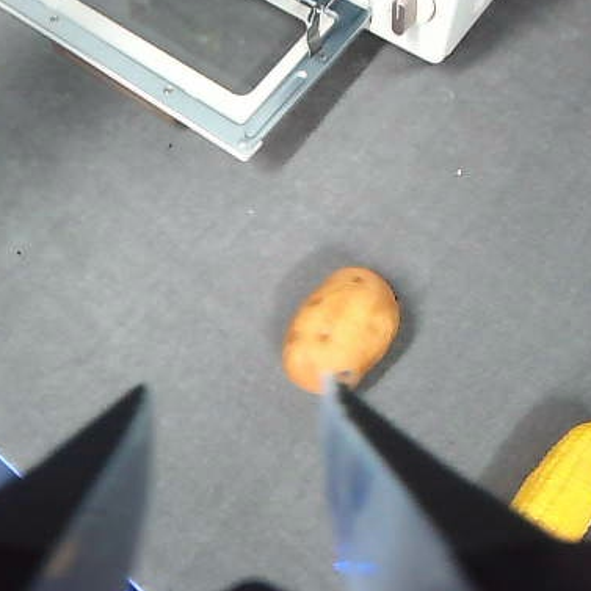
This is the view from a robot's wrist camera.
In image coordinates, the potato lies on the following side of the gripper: right.
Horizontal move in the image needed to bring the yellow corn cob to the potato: left.
